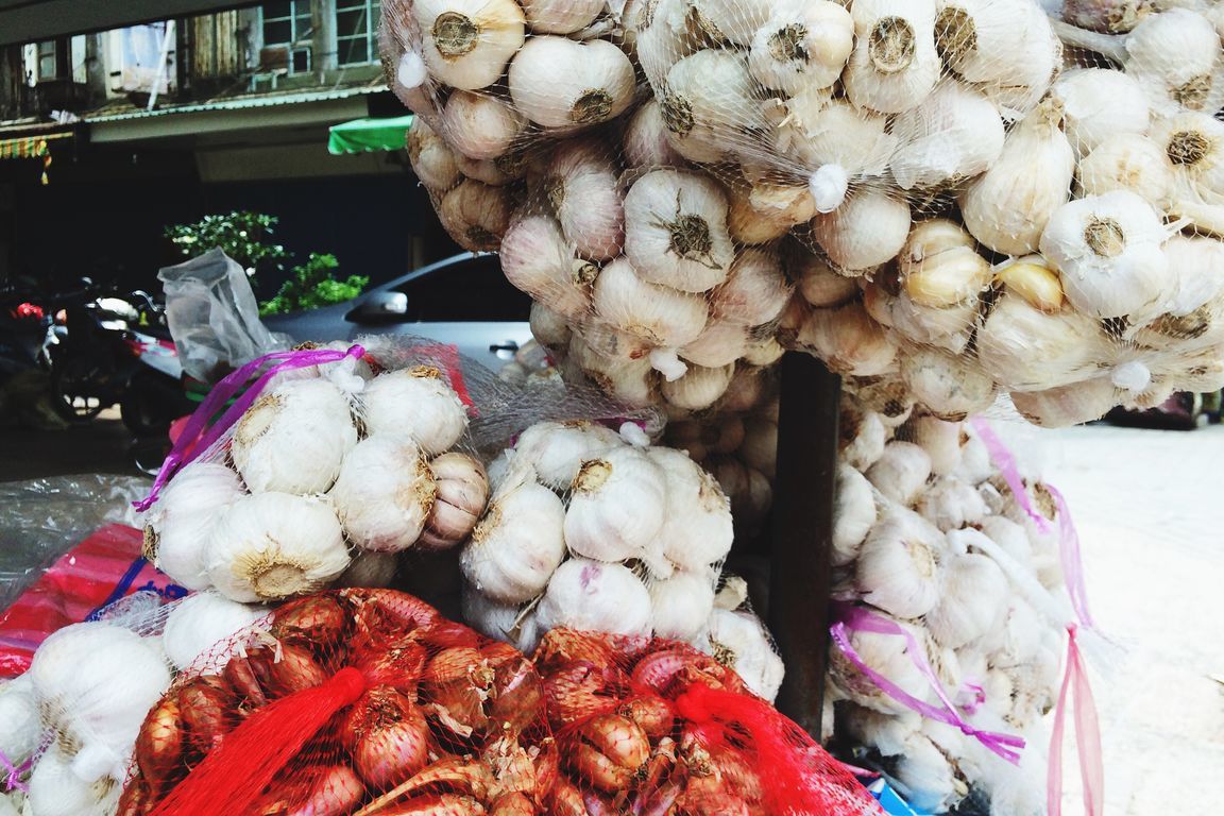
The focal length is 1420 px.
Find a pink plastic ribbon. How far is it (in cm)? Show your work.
Position in the image: (238, 408)
Opposite edges: (132, 504), (360, 345)
Apparent size = √((360 − 132)² + (504 − 345)²) = 278 px
True size ≈ 18.4 cm
Distance from the camera = focal length × true size ÷ apparent size = 1420 × 18.4 ÷ 278 = 94.0 cm
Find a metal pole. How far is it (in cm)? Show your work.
Position in the image: (802, 534)
Opposite edges: (800, 725), (808, 355)
Apparent size = √((808 − 800)² + (725 − 355)²) = 370 px
True size ≈ 23.9 cm
Distance from the camera = focal length × true size ÷ apparent size = 1420 × 23.9 ÷ 370 = 91.7 cm
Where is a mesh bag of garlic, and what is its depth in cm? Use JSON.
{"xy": [511, 14], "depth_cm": 75.7}
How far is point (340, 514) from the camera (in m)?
0.797
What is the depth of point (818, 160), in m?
0.694
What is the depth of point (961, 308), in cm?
72.6
